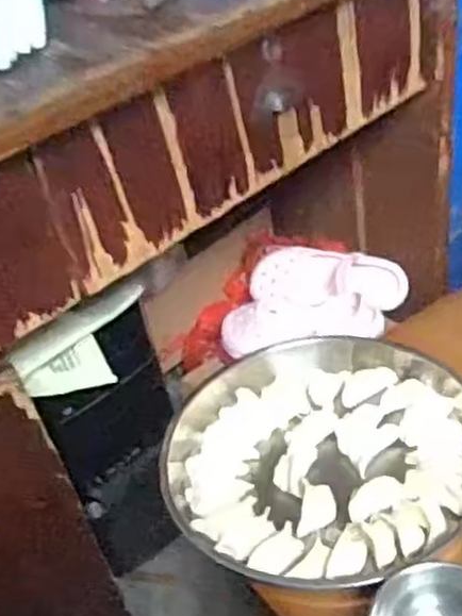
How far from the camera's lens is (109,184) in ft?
2.486

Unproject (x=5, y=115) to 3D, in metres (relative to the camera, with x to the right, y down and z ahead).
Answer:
(-0.168, -0.140, 0.648)

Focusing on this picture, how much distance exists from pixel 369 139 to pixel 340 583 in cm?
80.2

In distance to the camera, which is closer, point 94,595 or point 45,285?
point 45,285

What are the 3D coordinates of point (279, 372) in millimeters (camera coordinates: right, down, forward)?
(54, 73, 839)

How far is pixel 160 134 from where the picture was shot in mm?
782

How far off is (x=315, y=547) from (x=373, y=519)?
5.9 cm

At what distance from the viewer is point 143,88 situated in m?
0.735

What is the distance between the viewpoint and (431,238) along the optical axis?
1.226 meters

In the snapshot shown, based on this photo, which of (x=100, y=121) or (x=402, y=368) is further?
(x=402, y=368)

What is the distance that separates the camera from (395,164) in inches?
48.23

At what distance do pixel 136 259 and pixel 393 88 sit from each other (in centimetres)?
43.2

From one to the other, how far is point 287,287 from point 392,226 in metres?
0.201

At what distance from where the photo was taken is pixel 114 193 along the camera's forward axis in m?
0.762

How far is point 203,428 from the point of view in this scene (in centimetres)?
79.7

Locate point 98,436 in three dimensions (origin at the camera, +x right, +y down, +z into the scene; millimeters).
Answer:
(-169, 170, 996)

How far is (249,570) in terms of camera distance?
0.649 metres

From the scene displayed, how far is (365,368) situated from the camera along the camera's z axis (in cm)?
85.3

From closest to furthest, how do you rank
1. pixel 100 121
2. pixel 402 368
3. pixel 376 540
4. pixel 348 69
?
1. pixel 376 540
2. pixel 100 121
3. pixel 402 368
4. pixel 348 69

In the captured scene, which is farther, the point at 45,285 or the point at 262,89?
the point at 262,89

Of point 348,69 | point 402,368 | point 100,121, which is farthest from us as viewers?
point 348,69

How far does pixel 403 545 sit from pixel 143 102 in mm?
469

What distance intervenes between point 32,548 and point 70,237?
12.73 inches
